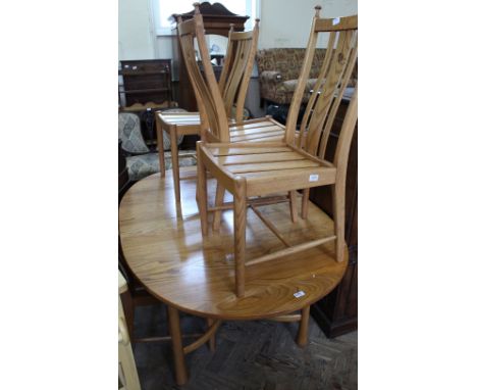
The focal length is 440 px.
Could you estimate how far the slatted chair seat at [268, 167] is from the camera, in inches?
Close to 55.7 inches.
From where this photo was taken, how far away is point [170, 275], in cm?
140.6 centimeters.
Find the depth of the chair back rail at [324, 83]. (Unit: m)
Depth: 1.558 meters.
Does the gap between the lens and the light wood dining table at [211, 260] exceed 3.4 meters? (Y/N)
N
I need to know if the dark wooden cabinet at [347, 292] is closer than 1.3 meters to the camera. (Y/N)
N
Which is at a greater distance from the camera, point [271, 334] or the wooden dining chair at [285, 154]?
That would be point [271, 334].
